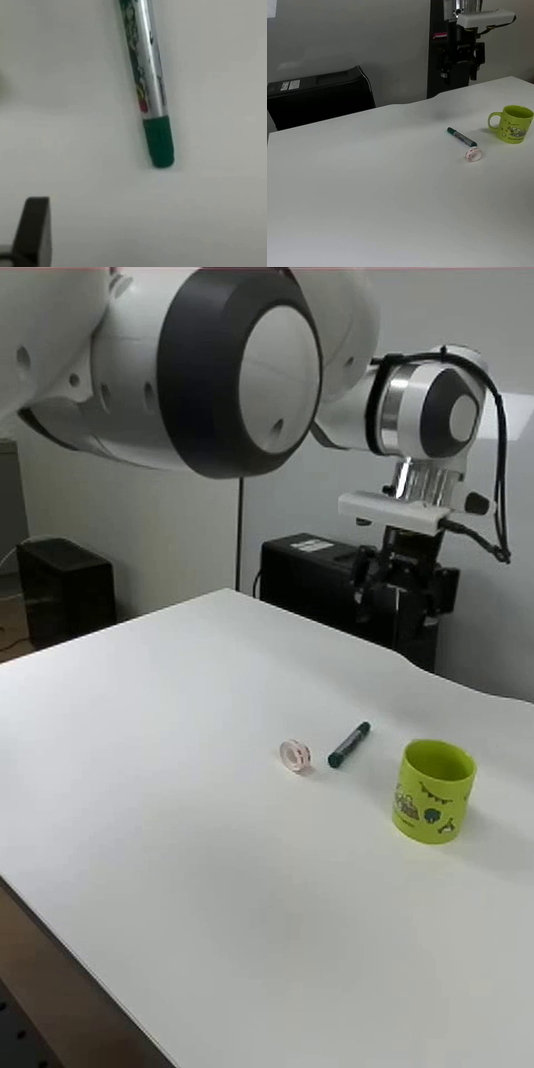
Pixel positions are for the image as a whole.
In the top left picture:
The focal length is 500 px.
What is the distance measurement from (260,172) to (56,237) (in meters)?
0.143

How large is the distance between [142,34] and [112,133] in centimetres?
6.6

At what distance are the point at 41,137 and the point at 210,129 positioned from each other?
0.364 ft

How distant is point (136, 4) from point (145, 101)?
0.059 meters

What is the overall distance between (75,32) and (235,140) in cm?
12.6

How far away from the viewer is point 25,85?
1.058ft

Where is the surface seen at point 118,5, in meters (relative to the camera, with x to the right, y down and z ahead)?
(-0.010, -0.080, 0.321)

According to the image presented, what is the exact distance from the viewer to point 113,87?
32.7cm

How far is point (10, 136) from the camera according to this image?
32.5 centimetres

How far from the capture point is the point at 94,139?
33.0cm

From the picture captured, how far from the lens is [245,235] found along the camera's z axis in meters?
0.345

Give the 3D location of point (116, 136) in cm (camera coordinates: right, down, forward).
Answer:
(-1.2, 0.2, 33.1)

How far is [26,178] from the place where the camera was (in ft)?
1.080

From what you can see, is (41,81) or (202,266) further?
(202,266)

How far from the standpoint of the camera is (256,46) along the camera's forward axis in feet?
1.084

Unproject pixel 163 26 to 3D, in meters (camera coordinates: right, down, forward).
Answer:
(0.019, -0.067, 0.325)

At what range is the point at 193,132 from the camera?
33.4cm

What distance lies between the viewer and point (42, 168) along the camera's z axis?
329 millimetres

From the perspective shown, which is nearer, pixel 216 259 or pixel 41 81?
pixel 41 81

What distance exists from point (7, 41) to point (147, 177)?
126 mm
